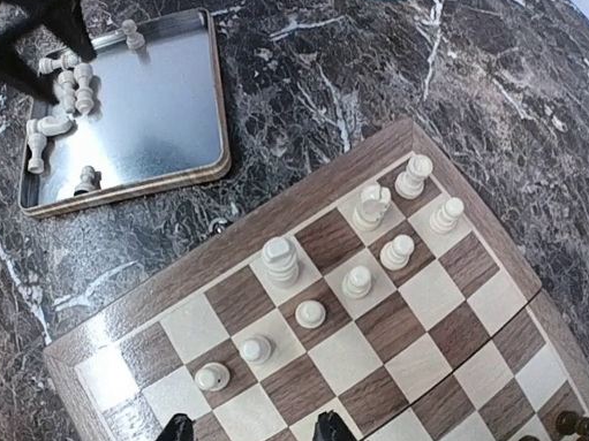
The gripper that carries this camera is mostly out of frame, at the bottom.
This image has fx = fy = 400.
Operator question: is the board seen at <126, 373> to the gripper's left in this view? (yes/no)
Yes
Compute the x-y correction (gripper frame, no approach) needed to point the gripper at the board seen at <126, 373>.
To center the board seen at <126, 373> on the tool axis, the gripper moves 7.5 cm left and 7.9 cm down.
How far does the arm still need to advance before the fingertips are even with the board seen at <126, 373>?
The approach depth from the fingertips to the board seen at <126, 373> is about 9.3 cm.
